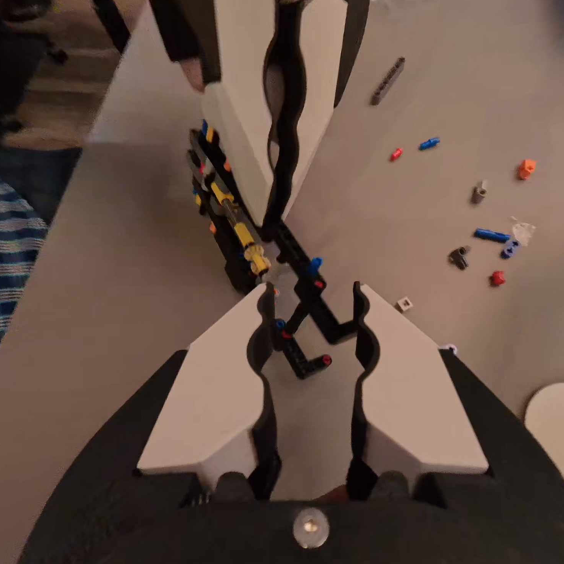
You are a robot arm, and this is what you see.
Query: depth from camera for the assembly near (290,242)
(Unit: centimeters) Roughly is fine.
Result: 16cm.
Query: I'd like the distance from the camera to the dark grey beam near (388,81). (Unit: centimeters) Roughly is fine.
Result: 29cm.
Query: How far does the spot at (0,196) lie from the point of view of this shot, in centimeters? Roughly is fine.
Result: 29cm.
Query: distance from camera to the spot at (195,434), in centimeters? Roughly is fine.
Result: 7cm.
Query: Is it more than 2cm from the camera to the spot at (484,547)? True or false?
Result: True.
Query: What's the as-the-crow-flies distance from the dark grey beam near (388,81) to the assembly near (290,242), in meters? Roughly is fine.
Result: 0.22m.
